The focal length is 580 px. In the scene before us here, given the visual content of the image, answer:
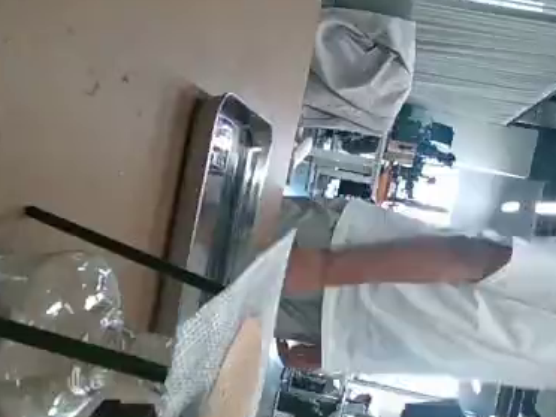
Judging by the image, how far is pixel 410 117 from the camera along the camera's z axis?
6130mm

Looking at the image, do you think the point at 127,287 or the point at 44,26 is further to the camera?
the point at 127,287

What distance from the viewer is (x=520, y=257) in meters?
1.062

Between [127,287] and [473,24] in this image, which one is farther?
[473,24]

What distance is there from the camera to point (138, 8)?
13.76 inches

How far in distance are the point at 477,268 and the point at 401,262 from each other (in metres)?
0.144

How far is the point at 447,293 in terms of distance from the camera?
1.126m

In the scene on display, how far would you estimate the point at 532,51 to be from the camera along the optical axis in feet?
15.107

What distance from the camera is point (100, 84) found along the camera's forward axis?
1.073 feet

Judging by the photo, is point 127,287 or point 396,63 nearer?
point 127,287

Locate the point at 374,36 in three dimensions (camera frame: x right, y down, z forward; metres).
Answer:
(0.284, -0.502, 1.692)

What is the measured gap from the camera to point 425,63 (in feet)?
16.913

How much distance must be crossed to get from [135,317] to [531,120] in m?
6.299

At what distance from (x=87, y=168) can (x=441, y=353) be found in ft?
3.293

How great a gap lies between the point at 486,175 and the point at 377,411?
2866 millimetres

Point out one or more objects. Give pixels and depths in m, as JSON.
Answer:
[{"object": "white shirt", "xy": [480, 308], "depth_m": 1.109}, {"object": "tray", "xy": [220, 209], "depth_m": 0.587}]

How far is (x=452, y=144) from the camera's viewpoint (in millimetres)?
6103

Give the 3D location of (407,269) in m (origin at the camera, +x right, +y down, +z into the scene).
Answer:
(0.247, 0.117, 1.084)
